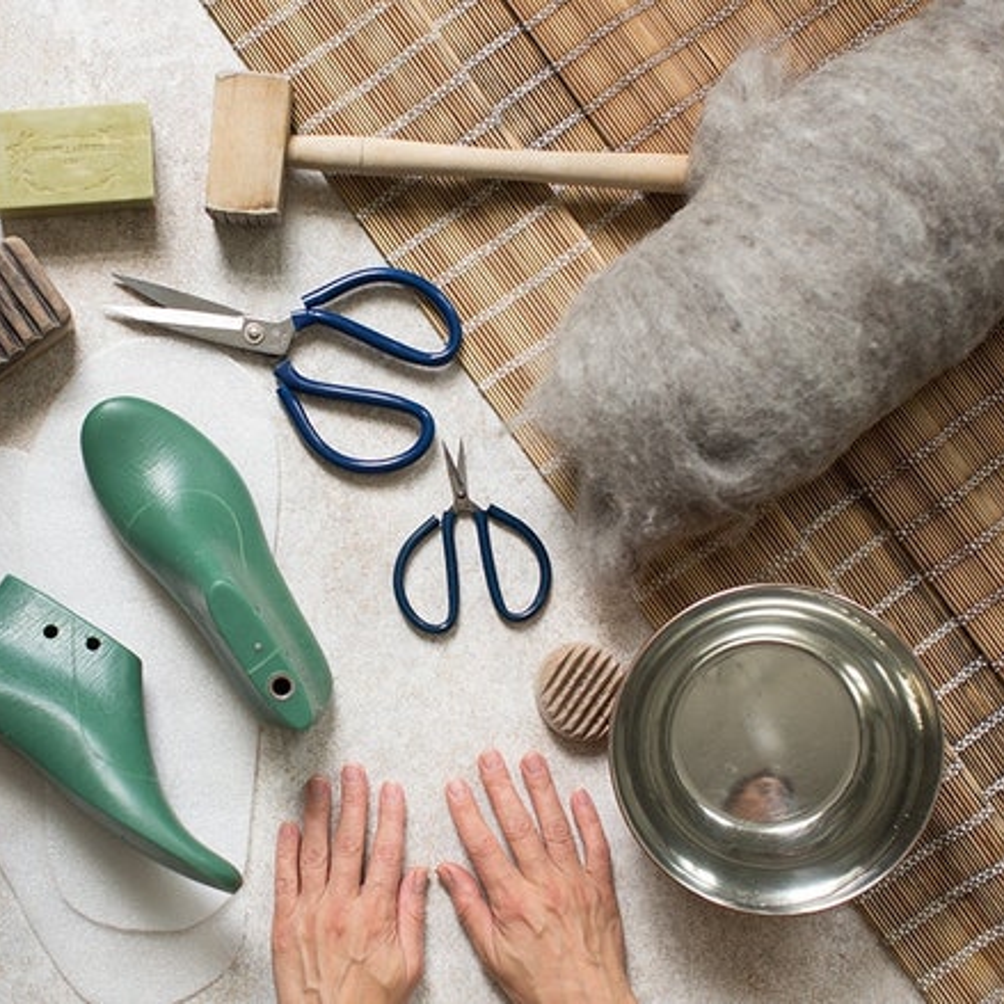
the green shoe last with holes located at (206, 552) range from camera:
1.51 meters
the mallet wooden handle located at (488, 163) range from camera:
1.52 meters
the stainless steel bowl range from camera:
1.49 meters
